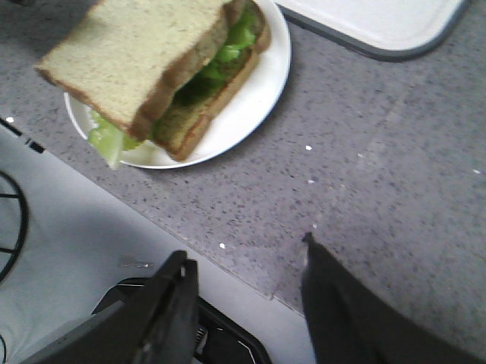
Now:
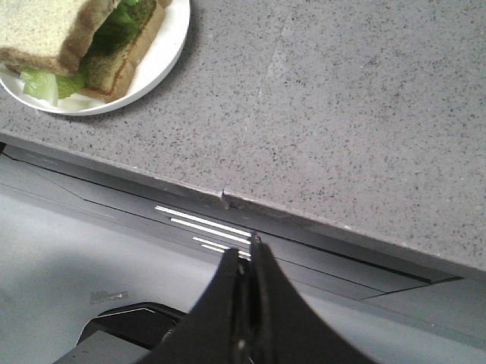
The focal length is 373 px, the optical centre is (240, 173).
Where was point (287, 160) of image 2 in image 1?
hidden
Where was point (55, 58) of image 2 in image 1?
[125, 126]
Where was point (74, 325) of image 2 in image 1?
[99, 282]
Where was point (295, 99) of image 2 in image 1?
[383, 206]
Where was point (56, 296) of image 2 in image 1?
[89, 249]
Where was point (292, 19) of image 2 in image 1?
[405, 102]
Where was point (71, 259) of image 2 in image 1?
[108, 218]
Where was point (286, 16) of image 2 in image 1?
[398, 96]
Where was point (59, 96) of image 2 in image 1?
[124, 150]
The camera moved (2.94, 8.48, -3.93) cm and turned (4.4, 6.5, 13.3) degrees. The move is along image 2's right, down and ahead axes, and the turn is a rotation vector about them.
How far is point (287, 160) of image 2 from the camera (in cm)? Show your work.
Same point in image 1: hidden, so can't triangulate
Estimated depth ≈ 29.2 cm
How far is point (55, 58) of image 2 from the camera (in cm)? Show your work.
Same point in image 1: (125, 126)
Lens distortion: small
Corrected for the turn = (125, 126) rotated by (-4.4, -6.5, -13.3) degrees = (73, 187)
Shift in y = 187 − 58 = 129 px
Pixels from centre = 187 − 173 = 14 px
Depth = (focal length × move down − pixels from centre × move ahead) / shift = (373 × 8.48 − 14 × (-3.93)) / 129 = (3163.04 − (-55.02)) / 129 = 3218.06 / 129 = 24.9 cm
